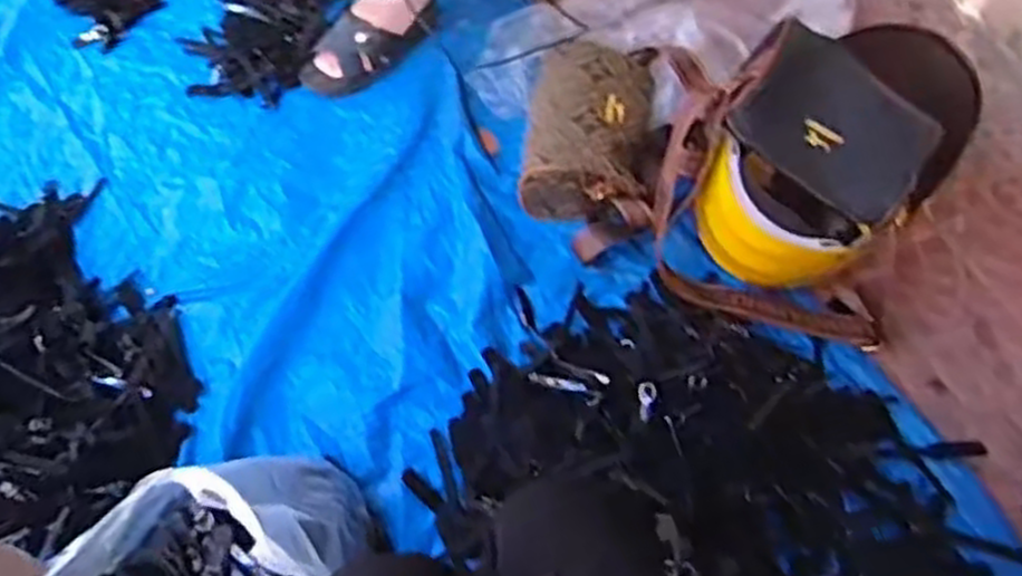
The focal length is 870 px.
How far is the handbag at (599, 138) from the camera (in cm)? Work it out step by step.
Opposite edges: (613, 47), (582, 261)
Physical span ≈ 27.8 cm
Apparent span = √((613 - 582)² + (261 - 47)²) = 216 px
Distance from the camera = focal length × physical span / apparent span = 870 × 27.8 / 216 = 112.0 cm
